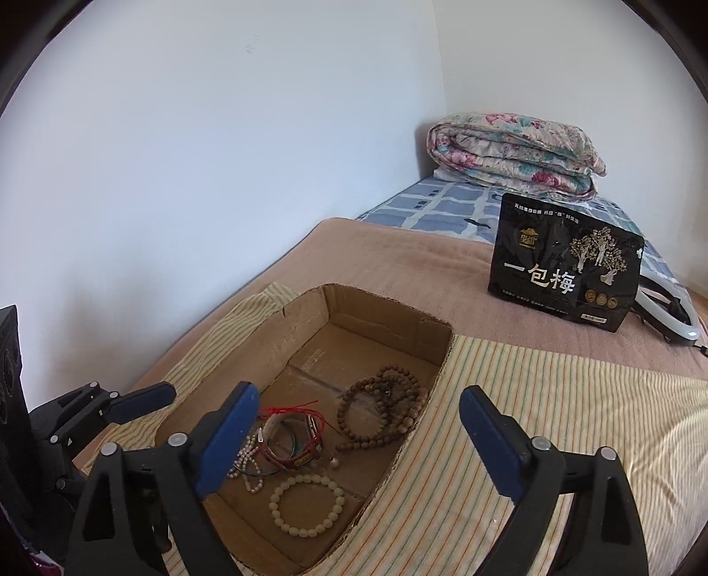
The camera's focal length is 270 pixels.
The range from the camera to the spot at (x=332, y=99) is 50.2 cm.
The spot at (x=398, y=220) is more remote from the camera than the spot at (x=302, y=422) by 41.4 cm.
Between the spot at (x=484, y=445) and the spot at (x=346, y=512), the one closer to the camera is the spot at (x=484, y=445).
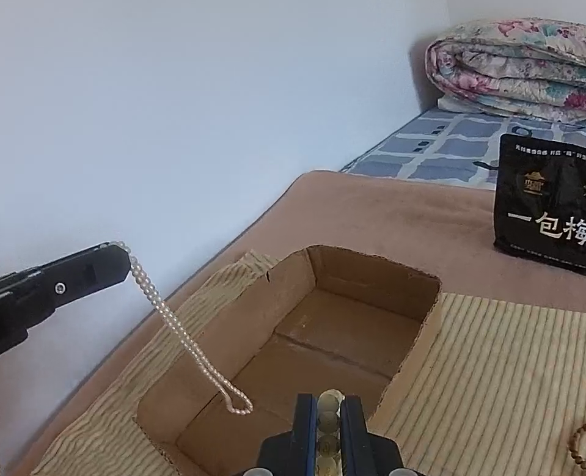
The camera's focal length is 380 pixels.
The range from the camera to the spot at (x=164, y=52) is 46.5 cm.
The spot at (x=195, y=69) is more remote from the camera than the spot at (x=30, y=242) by 14.7 cm.
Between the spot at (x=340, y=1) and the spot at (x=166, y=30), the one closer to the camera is the spot at (x=166, y=30).
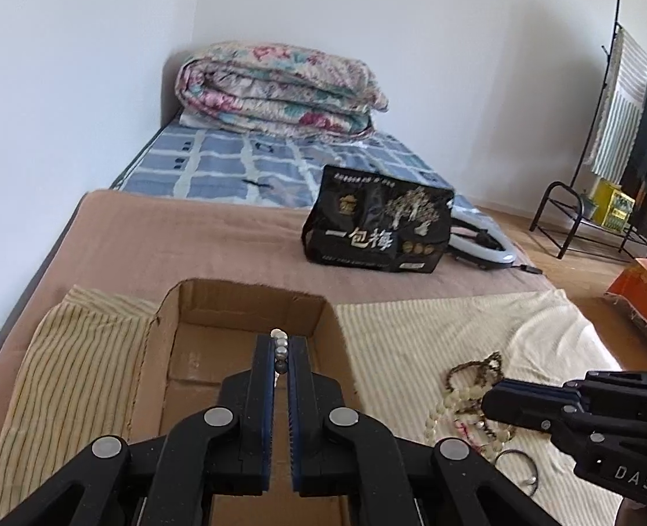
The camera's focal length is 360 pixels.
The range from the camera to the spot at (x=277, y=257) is 53.7 cm.
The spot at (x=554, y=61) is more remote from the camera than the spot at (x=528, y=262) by 84.4 cm.
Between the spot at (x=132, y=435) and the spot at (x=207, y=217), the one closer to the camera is the spot at (x=132, y=435).
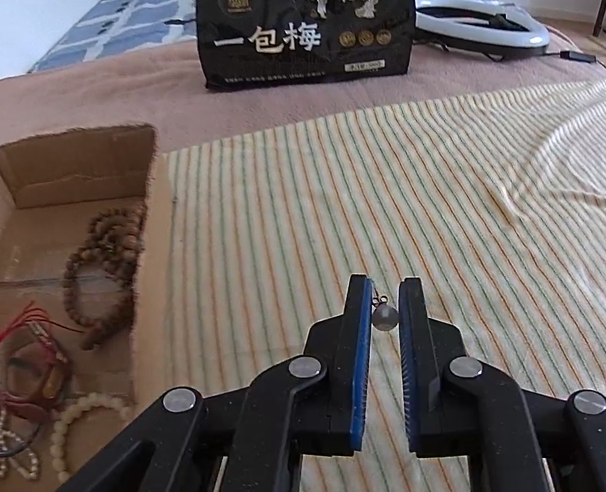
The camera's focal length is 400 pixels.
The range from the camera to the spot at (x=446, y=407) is 7.3 cm.
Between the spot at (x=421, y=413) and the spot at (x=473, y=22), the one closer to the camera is the spot at (x=421, y=413).
